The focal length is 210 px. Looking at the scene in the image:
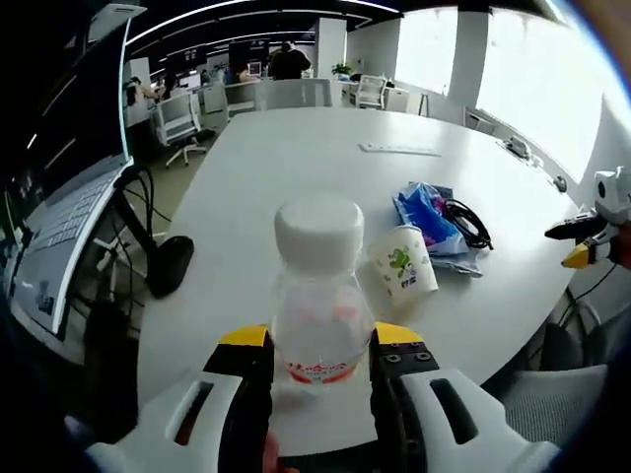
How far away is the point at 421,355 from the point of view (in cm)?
7.0

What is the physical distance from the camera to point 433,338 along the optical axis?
0.194 m

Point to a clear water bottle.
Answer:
(320, 296)

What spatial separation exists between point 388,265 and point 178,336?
25.7 cm

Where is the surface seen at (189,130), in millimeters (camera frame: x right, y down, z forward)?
(-1543, -1221, 1852)

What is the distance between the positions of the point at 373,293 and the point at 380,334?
154mm

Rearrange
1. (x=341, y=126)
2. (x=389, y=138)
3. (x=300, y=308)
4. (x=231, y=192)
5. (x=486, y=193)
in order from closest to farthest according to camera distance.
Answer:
(x=300, y=308)
(x=231, y=192)
(x=486, y=193)
(x=389, y=138)
(x=341, y=126)

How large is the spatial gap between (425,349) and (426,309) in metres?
0.172

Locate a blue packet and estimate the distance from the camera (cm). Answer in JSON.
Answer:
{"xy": [424, 212], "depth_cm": 29.3}

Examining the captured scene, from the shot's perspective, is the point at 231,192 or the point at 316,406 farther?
the point at 231,192

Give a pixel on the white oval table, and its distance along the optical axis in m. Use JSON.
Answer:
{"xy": [295, 168], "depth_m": 0.440}

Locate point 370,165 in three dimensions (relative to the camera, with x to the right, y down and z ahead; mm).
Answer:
(115, -166, 466)

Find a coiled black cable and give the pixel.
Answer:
(464, 223)

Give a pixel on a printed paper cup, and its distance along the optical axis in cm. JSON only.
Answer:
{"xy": [402, 260], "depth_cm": 20.6}

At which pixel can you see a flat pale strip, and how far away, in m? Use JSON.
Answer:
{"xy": [398, 150], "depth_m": 0.551}

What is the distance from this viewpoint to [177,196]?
1609mm

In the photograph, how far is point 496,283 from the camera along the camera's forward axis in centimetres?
24.0

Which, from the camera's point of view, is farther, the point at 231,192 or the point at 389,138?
the point at 389,138

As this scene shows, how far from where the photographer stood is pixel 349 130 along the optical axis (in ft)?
2.127

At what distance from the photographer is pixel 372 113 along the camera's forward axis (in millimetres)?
883

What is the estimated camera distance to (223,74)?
3.299 meters

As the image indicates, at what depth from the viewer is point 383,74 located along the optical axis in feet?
11.498

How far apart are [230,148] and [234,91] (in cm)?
192.8
